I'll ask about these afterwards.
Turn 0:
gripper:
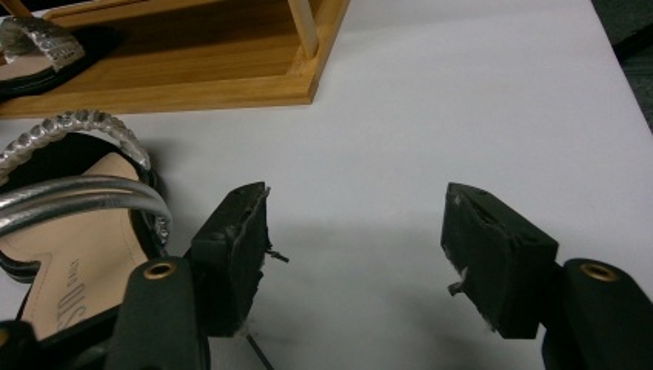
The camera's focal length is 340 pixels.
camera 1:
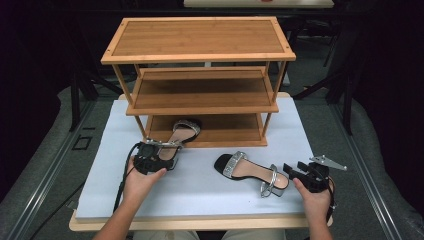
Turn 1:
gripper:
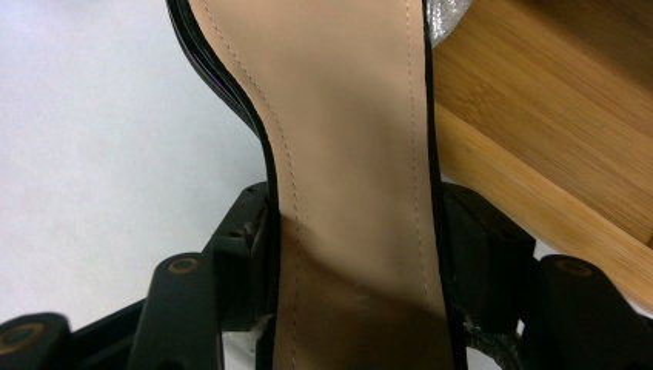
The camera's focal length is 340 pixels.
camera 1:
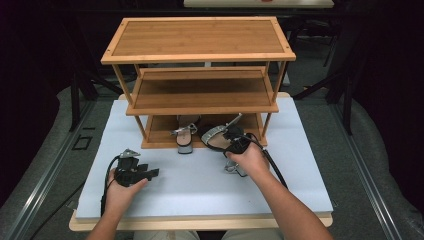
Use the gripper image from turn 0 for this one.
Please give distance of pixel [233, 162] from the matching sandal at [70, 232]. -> 0.085 m
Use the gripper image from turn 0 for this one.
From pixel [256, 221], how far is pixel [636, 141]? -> 0.163 m
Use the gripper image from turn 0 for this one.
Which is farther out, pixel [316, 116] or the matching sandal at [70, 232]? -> Pixel [316, 116]
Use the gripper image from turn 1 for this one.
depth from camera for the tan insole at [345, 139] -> 0.081 m
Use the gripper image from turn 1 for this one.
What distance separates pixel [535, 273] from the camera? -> 0.068 m
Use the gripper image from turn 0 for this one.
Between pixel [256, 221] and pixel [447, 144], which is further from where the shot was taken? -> Pixel [447, 144]
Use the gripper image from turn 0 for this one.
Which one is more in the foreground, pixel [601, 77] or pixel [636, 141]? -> Pixel [636, 141]
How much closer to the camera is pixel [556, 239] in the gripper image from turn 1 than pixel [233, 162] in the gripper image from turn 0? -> 0.059 m
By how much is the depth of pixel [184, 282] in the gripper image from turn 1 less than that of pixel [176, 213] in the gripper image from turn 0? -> 0.121 m
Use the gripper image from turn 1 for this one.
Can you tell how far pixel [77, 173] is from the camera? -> 0.136 m
